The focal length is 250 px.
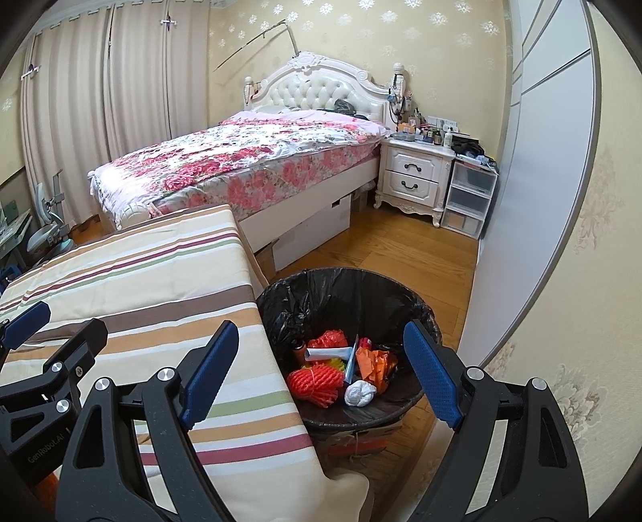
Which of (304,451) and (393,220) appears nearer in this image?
(304,451)

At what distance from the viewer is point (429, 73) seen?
144.4cm

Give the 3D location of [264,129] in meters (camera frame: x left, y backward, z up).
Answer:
(0.408, -1.550, 0.919)

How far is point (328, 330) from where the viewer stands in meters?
0.400

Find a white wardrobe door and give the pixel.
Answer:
(541, 160)

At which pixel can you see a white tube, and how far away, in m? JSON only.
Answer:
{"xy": [327, 353], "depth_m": 0.346}

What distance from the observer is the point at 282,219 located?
1097 mm

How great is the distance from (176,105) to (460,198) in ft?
10.424

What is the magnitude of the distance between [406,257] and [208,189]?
1111mm

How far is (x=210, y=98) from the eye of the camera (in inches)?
102.99

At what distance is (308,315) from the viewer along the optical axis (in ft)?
1.283

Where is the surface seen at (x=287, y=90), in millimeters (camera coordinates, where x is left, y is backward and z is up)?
(357, -2126, 1743)

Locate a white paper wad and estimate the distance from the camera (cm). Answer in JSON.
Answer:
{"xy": [358, 394], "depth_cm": 30.2}

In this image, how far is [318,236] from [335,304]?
103.7cm

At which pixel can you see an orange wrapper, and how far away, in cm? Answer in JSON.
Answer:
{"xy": [375, 361], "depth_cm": 35.1}

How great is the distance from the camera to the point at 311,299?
1.310ft

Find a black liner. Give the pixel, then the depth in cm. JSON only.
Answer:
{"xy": [321, 289], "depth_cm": 40.9}

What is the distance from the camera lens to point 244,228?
0.918 metres

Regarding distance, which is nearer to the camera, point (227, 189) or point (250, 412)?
point (250, 412)

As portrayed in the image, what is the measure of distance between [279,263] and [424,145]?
128.4cm

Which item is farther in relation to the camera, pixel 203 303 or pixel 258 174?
pixel 258 174

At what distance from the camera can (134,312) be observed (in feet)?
0.782
